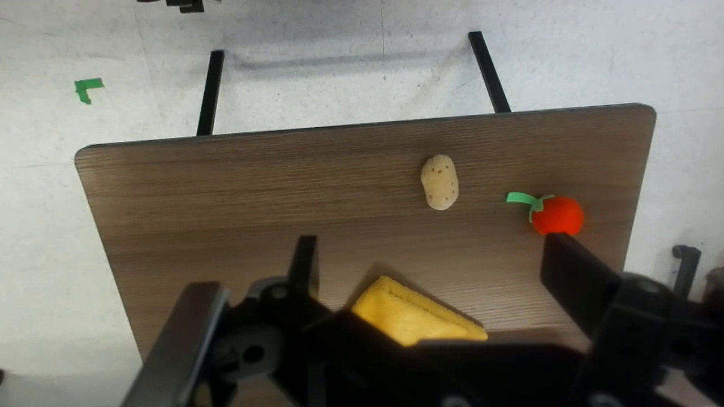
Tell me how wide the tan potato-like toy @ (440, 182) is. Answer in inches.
~1.5 inches

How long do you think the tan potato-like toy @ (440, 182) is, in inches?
~2.3 inches

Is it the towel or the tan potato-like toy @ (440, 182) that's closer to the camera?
the tan potato-like toy

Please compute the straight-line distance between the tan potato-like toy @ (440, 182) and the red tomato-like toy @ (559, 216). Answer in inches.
~5.4 inches

